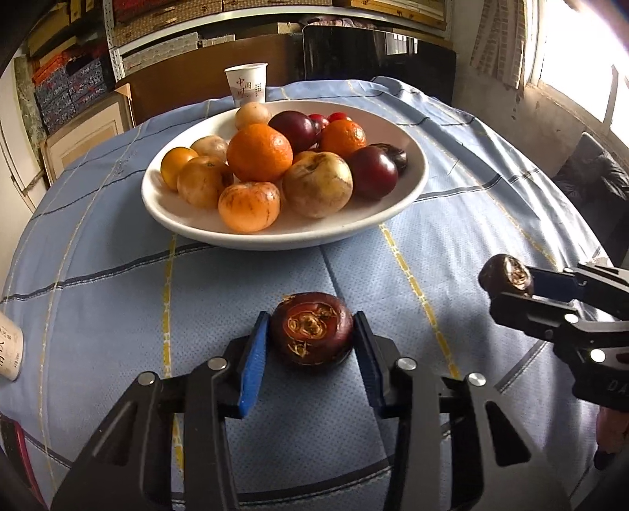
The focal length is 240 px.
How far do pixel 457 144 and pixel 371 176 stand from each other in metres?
0.216

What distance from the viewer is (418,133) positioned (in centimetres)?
29.5

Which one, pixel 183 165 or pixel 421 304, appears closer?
pixel 421 304

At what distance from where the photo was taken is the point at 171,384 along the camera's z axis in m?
0.068

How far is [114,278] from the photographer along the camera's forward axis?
0.478ft

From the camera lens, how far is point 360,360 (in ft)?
0.323

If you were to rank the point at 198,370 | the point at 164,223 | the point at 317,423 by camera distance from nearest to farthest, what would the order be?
the point at 198,370 < the point at 317,423 < the point at 164,223

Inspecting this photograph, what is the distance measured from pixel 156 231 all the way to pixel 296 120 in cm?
14.7

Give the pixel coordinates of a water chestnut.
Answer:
[311, 329]

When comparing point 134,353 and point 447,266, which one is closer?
point 134,353

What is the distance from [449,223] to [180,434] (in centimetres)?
24.1

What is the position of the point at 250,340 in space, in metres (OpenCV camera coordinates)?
(-0.025, 0.033, 0.093)

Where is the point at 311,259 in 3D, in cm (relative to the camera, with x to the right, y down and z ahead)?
(0.1, 0.0, 15.7)

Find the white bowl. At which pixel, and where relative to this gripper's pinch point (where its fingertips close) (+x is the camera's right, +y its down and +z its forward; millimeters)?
[412,188], offset (71, -84, 23)

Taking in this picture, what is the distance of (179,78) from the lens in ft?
2.524

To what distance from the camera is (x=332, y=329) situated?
104mm

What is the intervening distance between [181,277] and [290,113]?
0.150m

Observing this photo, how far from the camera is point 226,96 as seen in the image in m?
0.923

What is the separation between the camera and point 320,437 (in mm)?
93
